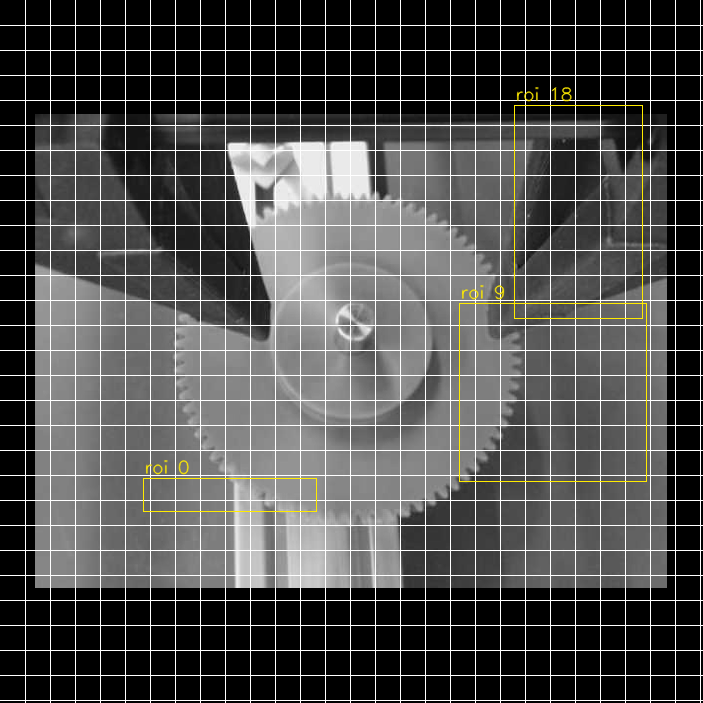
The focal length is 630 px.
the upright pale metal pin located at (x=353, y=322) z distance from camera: 20 centimetres.
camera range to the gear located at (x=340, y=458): 21 centimetres.
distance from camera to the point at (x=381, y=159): 30 centimetres.
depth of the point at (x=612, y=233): 10 centimetres.
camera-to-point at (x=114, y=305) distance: 28 centimetres.
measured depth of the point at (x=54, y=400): 27 centimetres.
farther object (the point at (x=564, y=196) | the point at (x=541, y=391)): The point at (x=541, y=391).
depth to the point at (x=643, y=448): 27 centimetres.
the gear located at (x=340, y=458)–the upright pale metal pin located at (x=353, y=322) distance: 5 centimetres.
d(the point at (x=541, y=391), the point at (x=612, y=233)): 19 centimetres.
